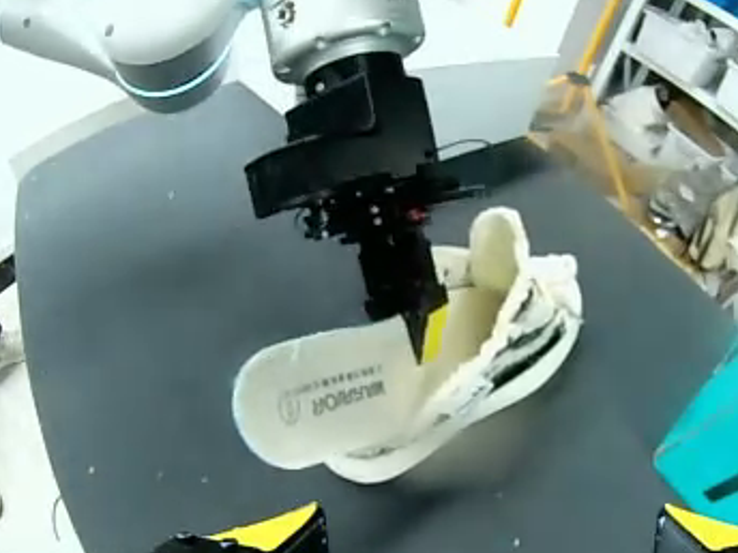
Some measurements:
Estimate the distance that separates the spot at (189, 163) and the spot at (260, 213).
a: 0.364 meters
b: 0.208 meters
a
Which one's further back, the spot at (685, 251) or the spot at (640, 215)?
a: the spot at (640, 215)
b: the spot at (685, 251)
a
how far apart the spot at (685, 251) and the spot at (505, 474)
a: 3.478 meters
b: 1.652 meters
b
Which is further into the scene, the spot at (505, 474) or the spot at (357, 144)?
a: the spot at (505, 474)
b: the spot at (357, 144)
a
